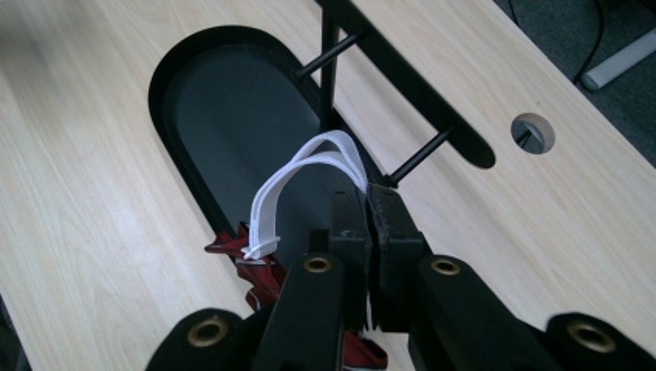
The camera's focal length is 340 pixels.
Can you tell how far the point at [17, 263] is from the camera? Round it. Say it as you would aloud.
Answer: twelve inches
Identify the one closer to the camera: the point at [195, 142] or the point at [570, 28].
Answer: the point at [195, 142]
Is the point at [619, 135] less than 21 inches away from where the picture was taken? Return a boolean.
Answer: true
Please report the distance between the lens and the point at [22, 155]. Round it. Say it as you would aloud.
Answer: thirteen inches
Please report the distance between the lens and the point at [481, 198]. Round it. Say it as you would aloud.
Answer: thirteen inches
What is the true 3D distance from the point at [22, 155] to the point at [579, 184]? Round it. Say it as you would aloud.
Answer: twenty-two inches
